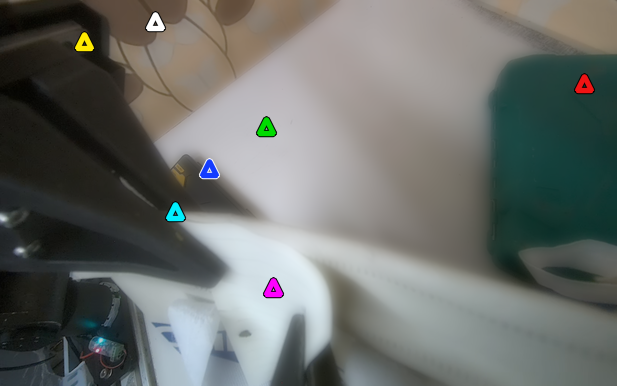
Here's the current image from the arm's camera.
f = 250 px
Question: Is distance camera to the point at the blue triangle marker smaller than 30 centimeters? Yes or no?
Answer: No

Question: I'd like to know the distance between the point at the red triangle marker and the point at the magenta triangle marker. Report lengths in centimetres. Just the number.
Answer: 37.4

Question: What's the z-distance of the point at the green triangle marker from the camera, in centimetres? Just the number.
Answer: 44.5

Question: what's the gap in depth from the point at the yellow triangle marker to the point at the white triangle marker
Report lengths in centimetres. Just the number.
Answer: 34.8

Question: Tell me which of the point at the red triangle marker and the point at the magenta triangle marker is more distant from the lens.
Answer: point at the red triangle marker

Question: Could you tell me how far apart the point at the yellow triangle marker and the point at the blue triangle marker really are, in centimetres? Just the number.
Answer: 36.3

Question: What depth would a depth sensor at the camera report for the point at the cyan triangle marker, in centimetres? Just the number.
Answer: 9.9

